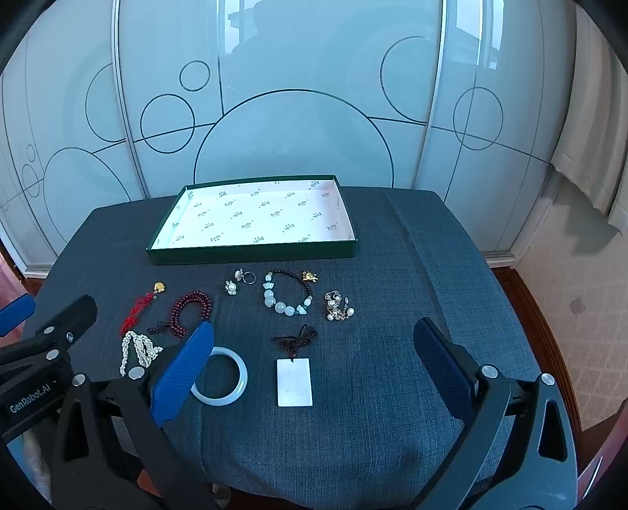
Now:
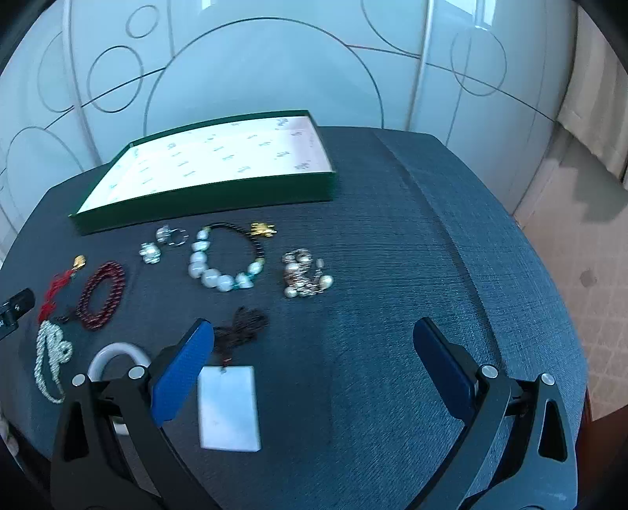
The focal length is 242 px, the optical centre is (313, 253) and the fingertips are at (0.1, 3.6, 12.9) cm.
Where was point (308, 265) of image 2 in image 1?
[339, 301]
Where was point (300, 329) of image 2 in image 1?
[335, 339]
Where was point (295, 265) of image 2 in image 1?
[332, 301]
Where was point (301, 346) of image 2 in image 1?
[336, 348]
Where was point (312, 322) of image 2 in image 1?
[342, 335]
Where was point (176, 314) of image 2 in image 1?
[257, 330]
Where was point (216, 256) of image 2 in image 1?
[280, 293]
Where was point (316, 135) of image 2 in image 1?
[342, 203]
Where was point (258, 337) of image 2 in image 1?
[312, 342]
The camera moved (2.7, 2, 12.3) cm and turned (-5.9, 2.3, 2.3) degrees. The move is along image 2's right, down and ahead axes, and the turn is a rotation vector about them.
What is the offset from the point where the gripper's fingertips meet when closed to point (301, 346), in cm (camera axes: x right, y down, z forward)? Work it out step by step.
Match in image 1: (336, 348)
Lens distortion: too large to triangulate
Depth ≈ 14.7 cm
Right of the camera ≈ -0.8 cm
Down from the camera ≈ 6.0 cm
Offset = (right, down, depth) − fingertips = (-0.8, 6.0, 14.7) − (0.1, 3.6, 12.9) = (-0.9, 2.4, 1.8) cm
Would closing now pinch that exact spot? no
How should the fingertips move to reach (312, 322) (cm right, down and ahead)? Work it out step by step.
Match in image 1: (342, 335)
Lens distortion: too large to triangulate
Depth ≈ 15.8 cm
Right of the camera = (x − centre x) × depth ÷ focal length = (312 − 313) × 15.8 ÷ 242 = -0.1 cm
Down from the camera = (y − centre y) × depth ÷ focal length = (322 − 253) × 15.8 ÷ 242 = 4.5 cm
Offset = (right, down, depth) − fingertips = (-0.1, 4.5, 15.8) − (0.1, 3.6, 12.9) = (-0.2, 0.9, 2.9) cm
Would closing now pinch that exact spot? no
